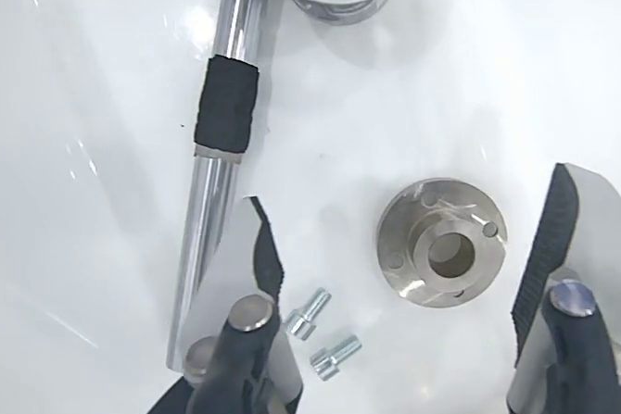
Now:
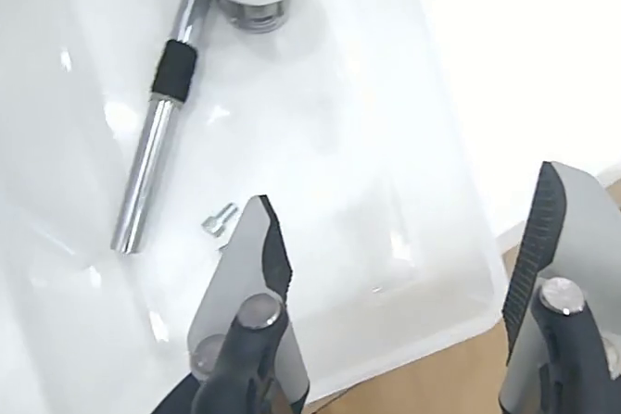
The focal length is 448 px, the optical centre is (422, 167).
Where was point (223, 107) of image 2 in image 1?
[303, 146]
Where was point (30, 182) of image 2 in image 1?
[53, 273]
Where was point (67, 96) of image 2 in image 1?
[81, 148]
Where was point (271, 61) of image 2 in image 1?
[369, 67]
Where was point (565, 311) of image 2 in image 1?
on the gripper
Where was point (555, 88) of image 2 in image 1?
out of view
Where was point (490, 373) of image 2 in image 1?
out of view
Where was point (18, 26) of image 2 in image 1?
out of view
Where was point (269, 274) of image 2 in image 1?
on the gripper
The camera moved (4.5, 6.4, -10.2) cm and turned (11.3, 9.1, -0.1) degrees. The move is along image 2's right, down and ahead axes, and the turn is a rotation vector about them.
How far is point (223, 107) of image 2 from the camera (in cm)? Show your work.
Match in image 1: (303, 146)
Lens distortion: small
With the camera's turn undone = (303, 146) rotated by (-11.3, -9.1, 0.1) degrees = (221, 236)
Shift in y = 236 - 107 = 129 px
Pixels from centre = 236 - 167 = 69 px
Depth = (focal length * move down - pixels from centre * move ahead) / shift = (448 * 6.4 - 69 * (-10.2)) / 129 = (2867.2 - (-703.8)) / 129 = 3571 / 129 = 27.7 cm
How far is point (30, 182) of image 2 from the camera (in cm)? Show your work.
Match in image 1: (53, 273)
Lens distortion: too large to triangulate
Depth by eye ≈ 23.7 cm
